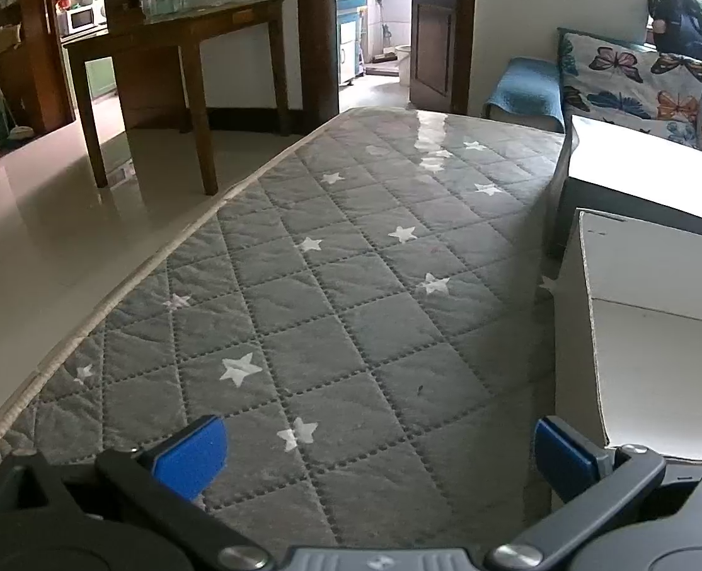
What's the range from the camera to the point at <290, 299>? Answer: The estimated depth of the point at <290, 299> from the camera is 0.32m.
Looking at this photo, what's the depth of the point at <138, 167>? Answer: In this image, the depth of the point at <138, 167> is roughly 2.27m.
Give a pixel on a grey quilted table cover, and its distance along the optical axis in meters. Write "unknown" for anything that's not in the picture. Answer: <309, 292>, 0.32m
